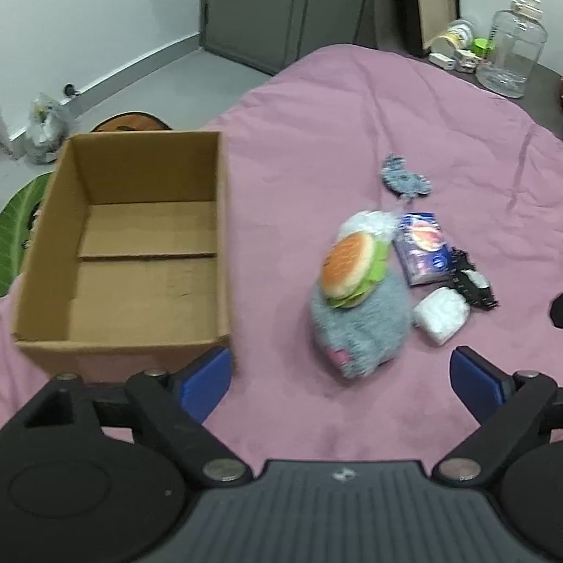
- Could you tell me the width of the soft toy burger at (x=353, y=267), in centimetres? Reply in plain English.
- The soft toy burger at (x=353, y=267) is roughly 5.4 centimetres across.
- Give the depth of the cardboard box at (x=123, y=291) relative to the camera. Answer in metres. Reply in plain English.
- Measured from the camera, the cardboard box at (x=123, y=291) is 0.314 metres away.
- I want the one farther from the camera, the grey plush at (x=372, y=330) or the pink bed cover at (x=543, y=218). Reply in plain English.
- Of the grey plush at (x=372, y=330) and the pink bed cover at (x=543, y=218), the one farther from the camera is the pink bed cover.
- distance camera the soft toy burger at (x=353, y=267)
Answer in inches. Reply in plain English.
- The range from the camera to the soft toy burger at (x=353, y=267) is 11.0 inches.
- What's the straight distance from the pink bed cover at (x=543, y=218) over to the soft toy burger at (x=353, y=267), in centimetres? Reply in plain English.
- A straight line from the pink bed cover at (x=543, y=218) to the soft toy burger at (x=353, y=267) would be 31.7 centimetres long.
